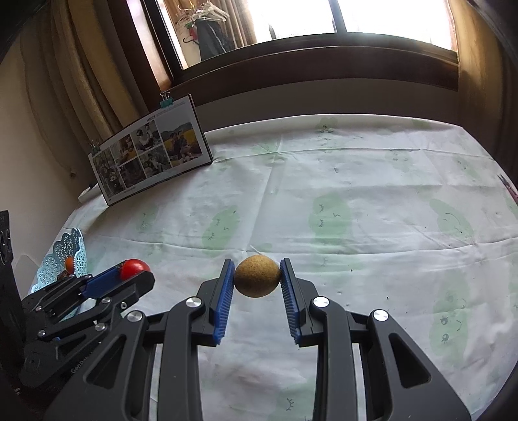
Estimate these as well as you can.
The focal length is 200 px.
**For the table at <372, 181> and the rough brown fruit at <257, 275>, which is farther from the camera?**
table

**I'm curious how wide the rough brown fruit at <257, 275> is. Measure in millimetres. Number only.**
26

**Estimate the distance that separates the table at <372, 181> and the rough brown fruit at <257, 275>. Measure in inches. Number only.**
7.6

